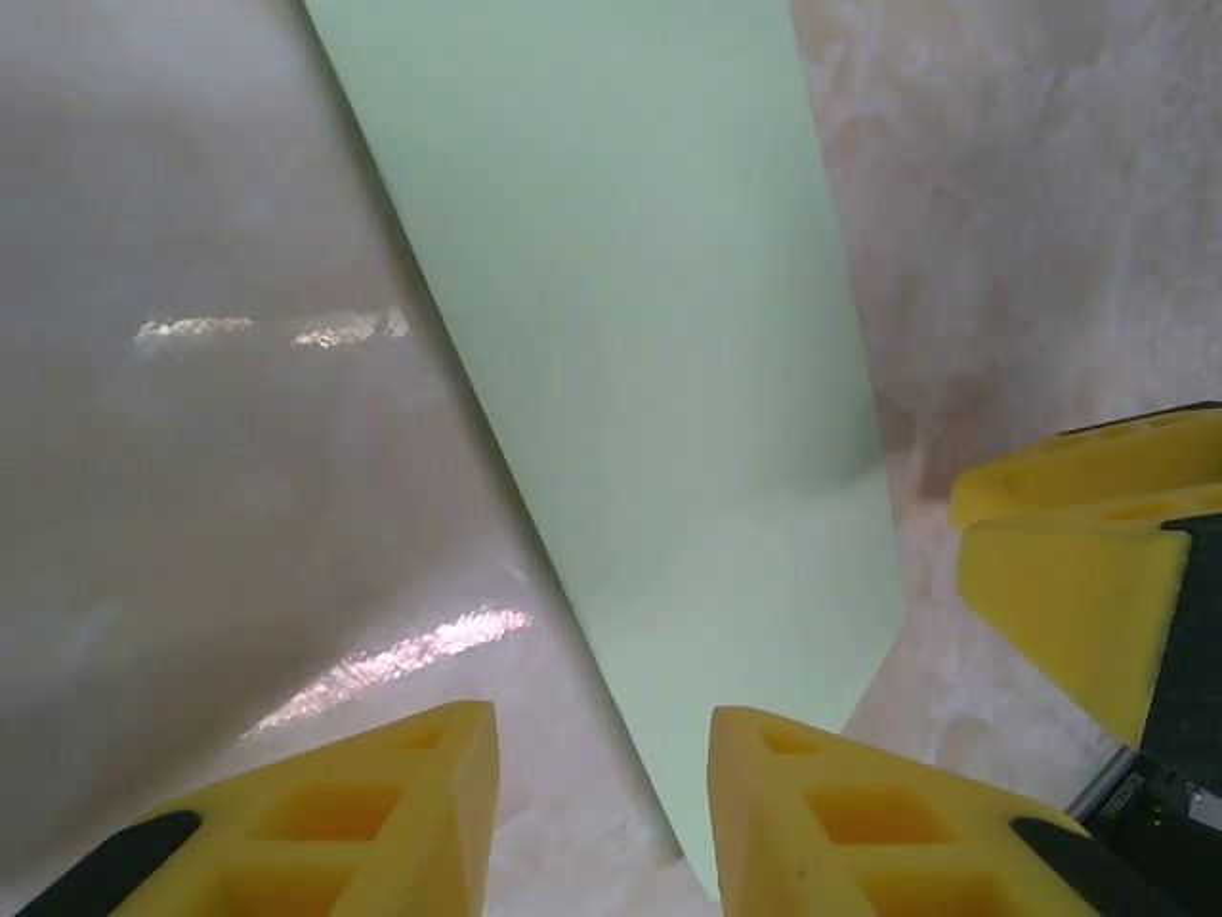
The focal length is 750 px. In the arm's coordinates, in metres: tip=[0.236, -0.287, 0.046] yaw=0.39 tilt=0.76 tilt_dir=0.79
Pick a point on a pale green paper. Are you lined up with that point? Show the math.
Pale green paper: pixel (600, 167)
Going straight down, the gripper lands at: (464, 651)
Gap right in the picture ≈ 0.026 m
Gap up in the picture ≈ 0.077 m
Picture right, in the arm's axes = (cos(yaw), sin(yaw)) = (cos(0.39), sin(0.39)) = (0.925, 0.380)
Picture up, in the arm's axes = (-sin(yaw), cos(yaw)) = (-0.380, 0.925)
Move = gap right * picture right + gap up * picture up = 0.026 * (0.925, 0.380) + 0.077 * (-0.380, 0.925) = (-0.005, 0.081) m
Goal = tip + move = (0.236, -0.287) + (-0.005, 0.081) = (0.231, -0.206) m
Distance to move = sqrt((-0.005)^2 + 0.081^2) = 0.081 m
Lined up (within 0.02 m)? 0.081 >= 0.02, so no
